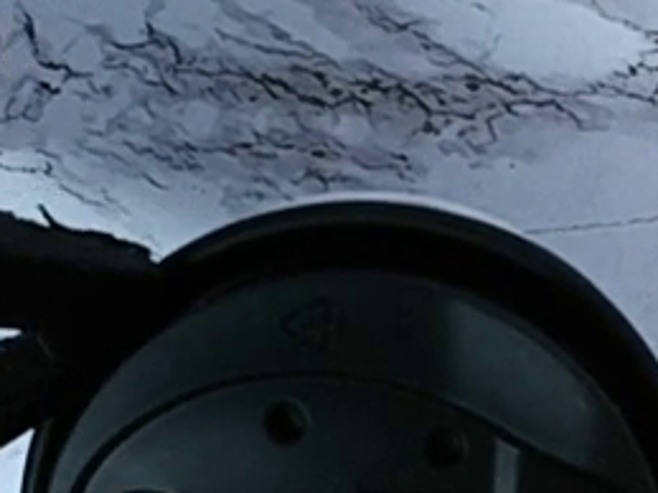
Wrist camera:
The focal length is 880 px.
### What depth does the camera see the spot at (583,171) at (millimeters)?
about 222 mm

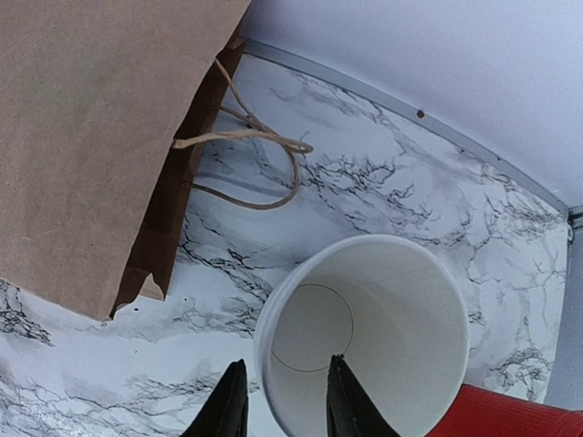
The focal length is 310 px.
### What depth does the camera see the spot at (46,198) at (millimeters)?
about 118 mm

